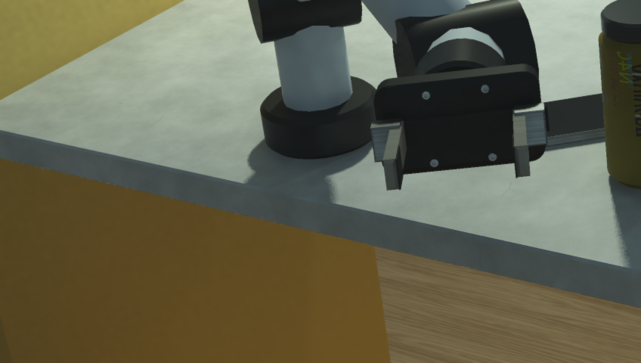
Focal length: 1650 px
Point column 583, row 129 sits 1.29 meters from the camera.
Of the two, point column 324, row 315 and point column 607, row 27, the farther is point column 324, row 315.
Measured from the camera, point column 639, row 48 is 1.16 meters away.
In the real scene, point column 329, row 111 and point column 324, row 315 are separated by 0.73 meters, point to point.
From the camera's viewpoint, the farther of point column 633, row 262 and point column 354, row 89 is point column 354, row 89.
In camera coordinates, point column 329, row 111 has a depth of 1.33 meters.
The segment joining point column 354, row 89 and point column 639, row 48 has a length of 0.28 meters.
